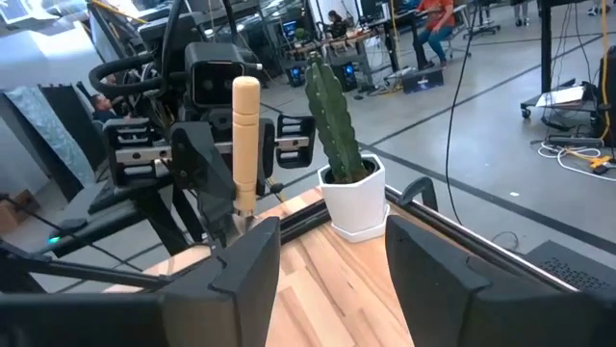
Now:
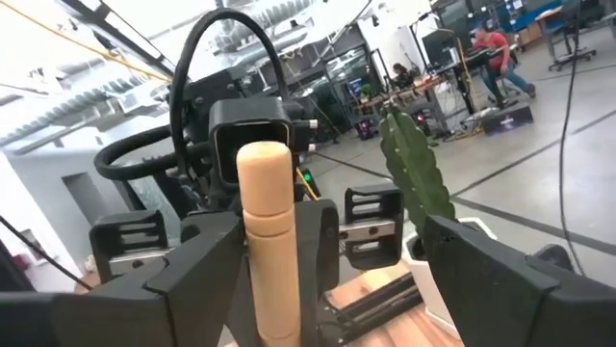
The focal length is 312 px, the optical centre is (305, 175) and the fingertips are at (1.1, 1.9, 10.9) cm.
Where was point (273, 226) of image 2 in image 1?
[250, 120]
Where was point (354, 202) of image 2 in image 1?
[284, 124]
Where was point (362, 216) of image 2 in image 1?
[288, 133]
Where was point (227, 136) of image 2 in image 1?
[201, 70]
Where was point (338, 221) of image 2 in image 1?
[274, 133]
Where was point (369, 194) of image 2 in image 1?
[294, 118]
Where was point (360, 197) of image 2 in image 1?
[288, 120]
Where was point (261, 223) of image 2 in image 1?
[244, 118]
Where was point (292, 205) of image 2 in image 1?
[258, 112]
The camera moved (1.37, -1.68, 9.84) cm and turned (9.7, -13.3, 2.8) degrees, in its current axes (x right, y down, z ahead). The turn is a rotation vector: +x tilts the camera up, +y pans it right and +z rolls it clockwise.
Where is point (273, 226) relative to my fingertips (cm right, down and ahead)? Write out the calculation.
Match in image 1: (250, 120)
Lens distortion: small
With the camera's turn undone = (250, 120) rotated by (-9.7, 13.3, -2.8) degrees = (322, 175)
Disparity in y = 175 - 226 = -51 px
Pixels from centre = 175 - 175 = 0 px
Depth = (focal length · move down - pixels from centre · move ahead) / disparity = (312 · (-1.68) - 0 · 9.84) / (-51) = (-524.16 - 0) / (-51) = -524.16 / (-51) = 10.3 cm
Right of the camera = (x - centre x) · depth / focal length = (273 - 305) · 10.3 / 312 = -1.1 cm
Down from the camera = (y - centre y) · depth / focal length = (226 - 175) · 10.3 / 312 = 1.7 cm
Offset = (right, down, depth) - fingertips = (-1.1, 1.7, 10.3) - (1.1, 1.9, 10.9) = (-2.2, -0.2, -0.6) cm
Between the fingers? maybe
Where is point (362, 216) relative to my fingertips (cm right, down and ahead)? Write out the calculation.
Match in image 1: (288, 133)
Lens distortion: small
With the camera's turn undone = (288, 133) rotated by (-9.7, 13.3, -2.8) degrees = (360, 185)
Disparity in y = 185 - 216 = -31 px
Pixels from centre = 185 - 175 = 10 px
Depth = (focal length · move down - pixels from centre · move ahead) / disparity = (312 · (-1.68) - 10 · 9.84) / (-31) = (-524.16 - 98.4) / (-31) = -622.56 / (-31) = 20.1 cm
Right of the camera = (x - centre x) · depth / focal length = (362 - 305) · 20.1 / 312 = 3.7 cm
Down from the camera = (y - centre y) · depth / focal length = (216 - 175) · 20.1 / 312 = 2.6 cm
Offset = (right, down, depth) - fingertips = (3.7, 2.6, 20.1) - (1.1, 1.9, 10.9) = (2.6, 0.7, 9.2) cm
Between the fingers? no
